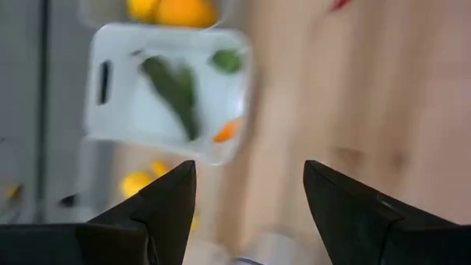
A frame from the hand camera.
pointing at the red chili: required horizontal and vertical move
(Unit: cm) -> 12.1cm right; 9.5cm up
